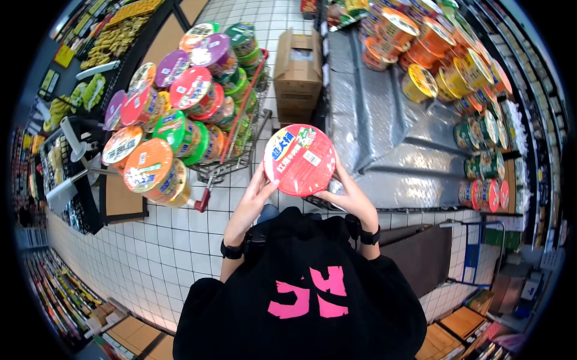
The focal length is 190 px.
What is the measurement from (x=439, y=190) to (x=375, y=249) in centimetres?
57.6

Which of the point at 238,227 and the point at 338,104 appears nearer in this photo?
the point at 238,227

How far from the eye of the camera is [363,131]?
25.27 inches

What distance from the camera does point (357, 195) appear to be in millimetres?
357

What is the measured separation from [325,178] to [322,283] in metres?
0.20

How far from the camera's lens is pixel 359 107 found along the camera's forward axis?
0.65 meters

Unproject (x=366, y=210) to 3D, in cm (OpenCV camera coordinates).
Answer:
(15.2, 6.9, 35.7)

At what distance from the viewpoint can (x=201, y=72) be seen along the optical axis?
0.45 meters

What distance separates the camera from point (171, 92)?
1.459ft

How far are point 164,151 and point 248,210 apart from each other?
0.24 m

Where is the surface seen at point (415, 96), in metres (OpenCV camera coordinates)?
(0.488, -0.322, 0.563)

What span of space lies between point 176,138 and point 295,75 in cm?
56.7

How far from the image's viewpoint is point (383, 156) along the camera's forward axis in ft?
2.02

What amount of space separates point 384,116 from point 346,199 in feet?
1.53

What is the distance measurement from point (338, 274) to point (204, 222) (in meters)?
1.50

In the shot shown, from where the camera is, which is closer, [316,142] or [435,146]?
[316,142]

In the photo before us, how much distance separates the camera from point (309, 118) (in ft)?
3.85

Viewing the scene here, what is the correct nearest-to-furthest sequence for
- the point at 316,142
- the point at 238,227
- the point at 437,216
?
1. the point at 238,227
2. the point at 316,142
3. the point at 437,216

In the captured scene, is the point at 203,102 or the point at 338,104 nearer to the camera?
the point at 203,102

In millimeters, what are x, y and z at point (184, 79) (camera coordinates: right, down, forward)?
(-338, -306, 449)

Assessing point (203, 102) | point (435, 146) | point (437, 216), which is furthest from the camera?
point (437, 216)

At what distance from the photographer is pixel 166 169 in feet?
1.12

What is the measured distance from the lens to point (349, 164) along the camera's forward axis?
25.01 inches
